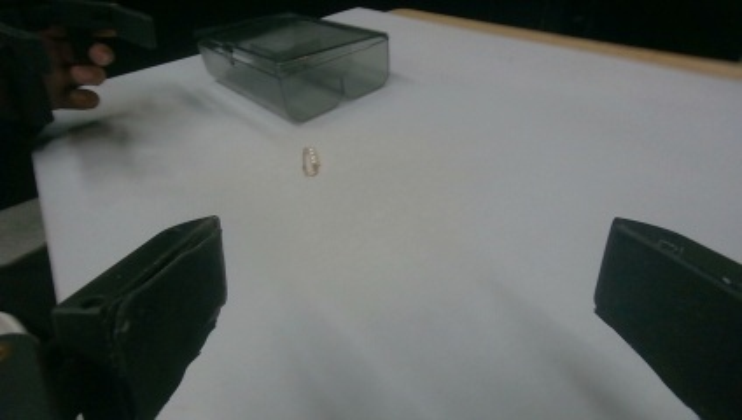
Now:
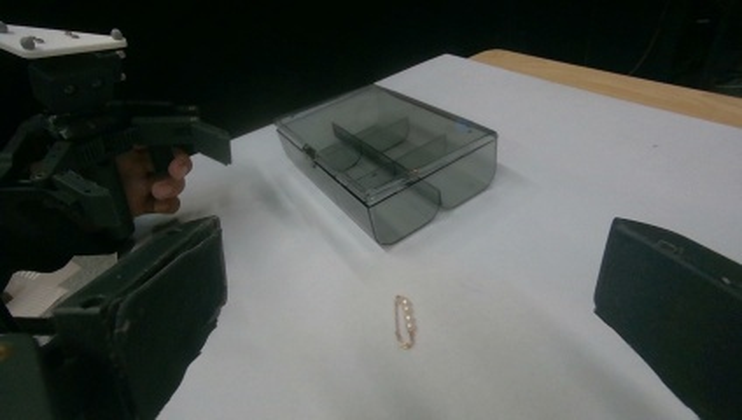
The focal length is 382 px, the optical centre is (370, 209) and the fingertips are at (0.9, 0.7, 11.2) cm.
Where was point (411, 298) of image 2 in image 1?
[317, 148]
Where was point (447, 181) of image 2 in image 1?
[348, 72]
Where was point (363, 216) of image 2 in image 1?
[275, 91]
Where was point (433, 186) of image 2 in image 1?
[335, 72]
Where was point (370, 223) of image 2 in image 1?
[281, 96]
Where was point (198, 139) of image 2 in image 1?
[118, 22]
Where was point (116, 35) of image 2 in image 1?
out of view
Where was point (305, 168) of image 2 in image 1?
[225, 75]
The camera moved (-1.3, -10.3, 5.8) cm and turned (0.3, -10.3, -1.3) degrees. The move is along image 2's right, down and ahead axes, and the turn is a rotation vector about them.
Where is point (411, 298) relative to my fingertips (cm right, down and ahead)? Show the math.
Match in image 1: (317, 148)
Lens distortion: small
Without the rotation = (317, 148) rotated by (-0.3, 10.3, 1.3) degrees = (387, 150)
Disparity in y = 150 − 298 = -148 px
Pixels from centre = 150 − 209 = -59 px
Depth = (focal length × move down − pixels from centre × move ahead) / disparity = (382 × (-10.3) − (-59) × 5.8) / (-148) = (-3934.6 − (-342.2)) / (-148) = -3592.4 / (-148) = 24.3 cm
Right of the camera = (x − centre x) × depth / focal length = (411 − 370) × 24.3 / 382 = 2.6 cm
Down from the camera = (y − centre y) × depth / focal length = (298 − 209) × 24.3 / 382 = 5.7 cm
From the fingertips = (right, down, depth) − fingertips = (2.6, 5.7, 24.3) − (0.9, 0.7, 11.2) = (1.7, 5.0, 13.1) cm
Would closing now pinch that exact spot? no
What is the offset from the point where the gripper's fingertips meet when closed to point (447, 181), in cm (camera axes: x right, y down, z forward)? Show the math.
Match in image 1: (348, 72)
Lens distortion: small
Without the rotation = (348, 72) rotated by (-0.3, 10.3, 1.3) degrees = (420, 74)
Disparity in y = 74 − 181 = -107 px
Pixels from centre = 74 − 209 = -135 px
Depth = (focal length × move down − pixels from centre × move ahead) / disparity = (382 × (-10.3) − (-135) × 5.8) / (-107) = (-3934.6 − (-783)) / (-107) = -3151.6 / (-107) = 29.5 cm
Right of the camera = (x − centre x) × depth / focal length = (447 − 370) × 29.5 / 382 = 5.9 cm
Down from the camera = (y − centre y) × depth / focal length = (181 − 209) × 29.5 / 382 = -2.2 cm
From the fingertips = (right, down, depth) − fingertips = (5.9, -2.2, 29.5) − (0.9, 0.7, 11.2) = (5.0, -2.9, 18.3) cm
Would closing now pinch that exact spot? no
